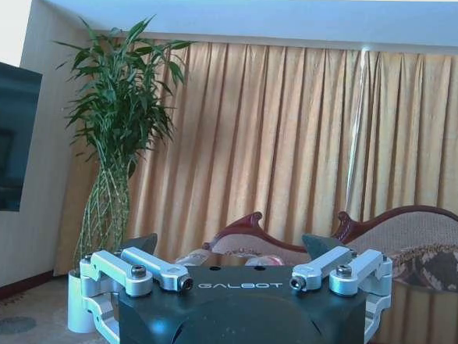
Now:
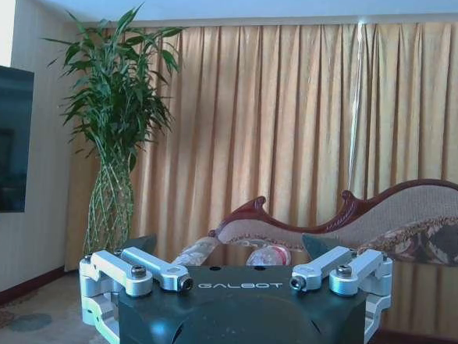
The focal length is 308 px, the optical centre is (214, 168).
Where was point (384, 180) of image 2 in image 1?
[380, 204]
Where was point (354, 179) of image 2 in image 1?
[351, 201]
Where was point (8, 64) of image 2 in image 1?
[18, 64]
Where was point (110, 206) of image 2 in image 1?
[105, 212]
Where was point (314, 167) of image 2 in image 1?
[311, 187]
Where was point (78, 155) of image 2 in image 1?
[78, 158]
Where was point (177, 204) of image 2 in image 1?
[173, 215]
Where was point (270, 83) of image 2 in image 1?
[273, 101]
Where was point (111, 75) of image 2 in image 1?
[117, 82]
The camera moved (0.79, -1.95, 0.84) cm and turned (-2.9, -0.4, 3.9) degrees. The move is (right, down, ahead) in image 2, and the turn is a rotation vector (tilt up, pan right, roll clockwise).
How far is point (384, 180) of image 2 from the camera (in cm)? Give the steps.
Match in image 1: (380, 204)
Lens distortion: small
Corrected for the turn = (380, 204) rotated by (2.9, 0.4, -3.9) degrees = (384, 177)
Disparity in y = 177 - 180 = -3 px, too small to triangulate
Estimated depth ≈ 248.3 cm
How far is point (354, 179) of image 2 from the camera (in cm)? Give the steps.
Match in image 1: (351, 201)
Lens distortion: small
Corrected for the turn = (351, 201) rotated by (2.9, 0.4, -3.9) degrees = (355, 176)
Disparity in y = 176 - 179 = -3 px, too small to triangulate
Estimated depth ≈ 247.4 cm
